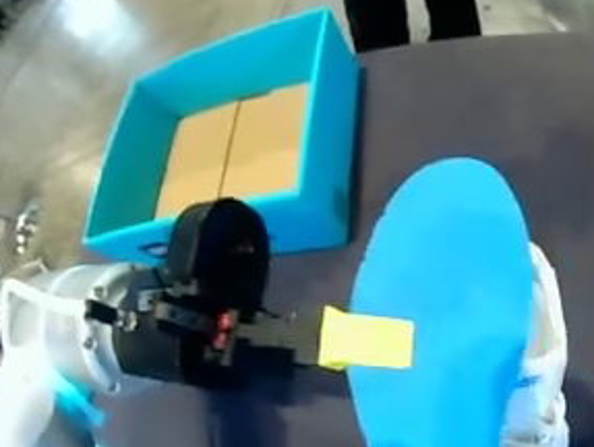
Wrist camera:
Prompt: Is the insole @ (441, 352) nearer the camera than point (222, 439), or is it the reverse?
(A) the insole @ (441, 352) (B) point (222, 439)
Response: A

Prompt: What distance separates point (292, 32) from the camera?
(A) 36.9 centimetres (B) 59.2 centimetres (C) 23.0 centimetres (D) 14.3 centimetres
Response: B

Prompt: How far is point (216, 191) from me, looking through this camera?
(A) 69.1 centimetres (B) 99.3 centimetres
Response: A

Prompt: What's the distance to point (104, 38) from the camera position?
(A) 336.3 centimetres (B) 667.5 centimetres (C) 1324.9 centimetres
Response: A

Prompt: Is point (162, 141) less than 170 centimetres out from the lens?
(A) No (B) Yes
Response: B

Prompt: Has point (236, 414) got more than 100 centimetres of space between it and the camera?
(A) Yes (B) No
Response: B

